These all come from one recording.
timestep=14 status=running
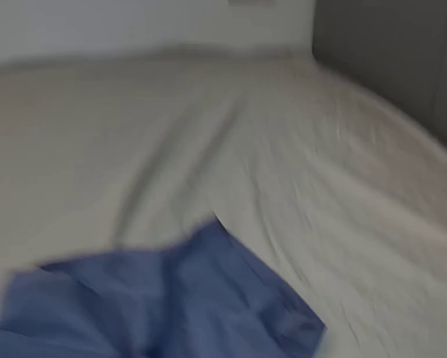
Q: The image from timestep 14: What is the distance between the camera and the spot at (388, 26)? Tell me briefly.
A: Its depth is about 64.4 cm.
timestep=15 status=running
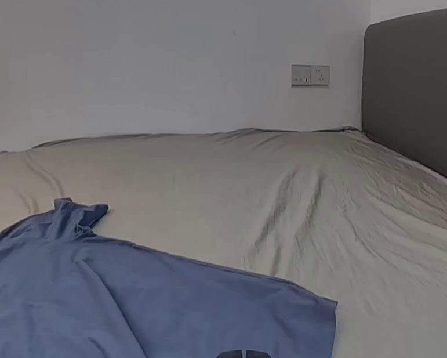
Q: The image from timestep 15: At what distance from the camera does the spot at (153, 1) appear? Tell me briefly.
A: That's 131.5 cm.
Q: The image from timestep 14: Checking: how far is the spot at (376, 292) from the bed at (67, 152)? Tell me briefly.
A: 45.6 cm or so.
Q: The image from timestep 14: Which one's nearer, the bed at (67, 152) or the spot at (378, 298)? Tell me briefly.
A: The spot at (378, 298) is the nearer one.
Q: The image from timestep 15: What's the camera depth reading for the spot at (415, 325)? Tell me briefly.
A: Looks like 33.0 cm.
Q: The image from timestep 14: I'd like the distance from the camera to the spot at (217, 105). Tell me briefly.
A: It's about 62.9 cm away.
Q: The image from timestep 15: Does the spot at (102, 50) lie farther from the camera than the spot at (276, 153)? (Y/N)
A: Y
